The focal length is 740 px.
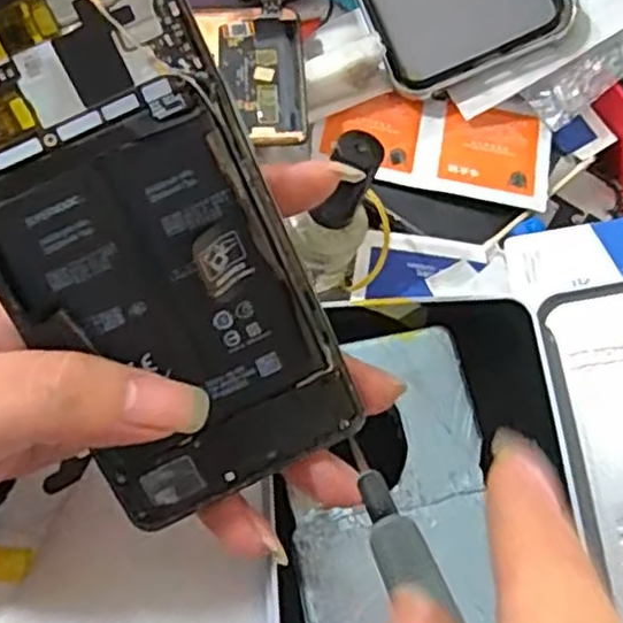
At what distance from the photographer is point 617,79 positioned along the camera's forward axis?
0.301m

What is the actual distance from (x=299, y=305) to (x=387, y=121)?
139 mm

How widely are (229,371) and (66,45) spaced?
0.316 ft

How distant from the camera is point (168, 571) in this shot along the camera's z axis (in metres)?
0.265

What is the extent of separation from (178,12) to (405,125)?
162 mm

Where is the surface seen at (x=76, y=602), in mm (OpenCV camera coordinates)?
(-79, 94, 264)

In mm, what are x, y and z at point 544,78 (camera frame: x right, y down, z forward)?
(98, -98, 304)

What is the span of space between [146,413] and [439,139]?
186 mm

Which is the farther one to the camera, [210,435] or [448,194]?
[448,194]

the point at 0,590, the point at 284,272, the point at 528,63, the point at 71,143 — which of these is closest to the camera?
the point at 71,143

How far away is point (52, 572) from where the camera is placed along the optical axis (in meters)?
0.266

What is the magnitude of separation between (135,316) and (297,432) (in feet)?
0.194

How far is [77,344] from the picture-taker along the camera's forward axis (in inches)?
7.42

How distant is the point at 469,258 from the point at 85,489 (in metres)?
0.168

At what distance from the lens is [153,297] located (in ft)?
0.636

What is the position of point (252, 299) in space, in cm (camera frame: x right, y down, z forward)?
(-1.6, -0.4, 20.2)

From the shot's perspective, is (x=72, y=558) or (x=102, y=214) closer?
(x=102, y=214)

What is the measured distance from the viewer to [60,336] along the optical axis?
0.186 metres

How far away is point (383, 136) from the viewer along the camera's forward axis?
0.308 metres

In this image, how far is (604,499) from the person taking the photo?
0.898 feet

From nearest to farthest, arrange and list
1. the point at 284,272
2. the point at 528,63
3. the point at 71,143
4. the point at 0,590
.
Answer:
1. the point at 71,143
2. the point at 284,272
3. the point at 0,590
4. the point at 528,63

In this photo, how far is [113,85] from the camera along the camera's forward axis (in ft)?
0.561
